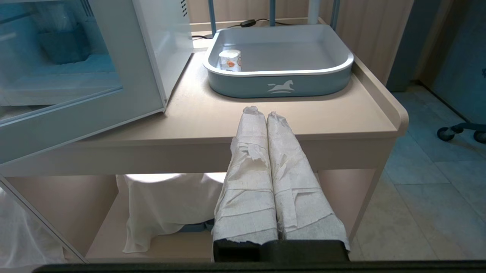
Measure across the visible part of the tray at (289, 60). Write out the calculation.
Actual span ~ 33.3 cm
Endpoints: (203, 64), (353, 58)
Span in pixels = sqrt((353 - 203)**2 + (64 - 58)**2) = 150 px
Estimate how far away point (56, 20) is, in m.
0.58
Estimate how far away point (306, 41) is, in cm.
78.5
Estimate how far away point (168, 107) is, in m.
0.53
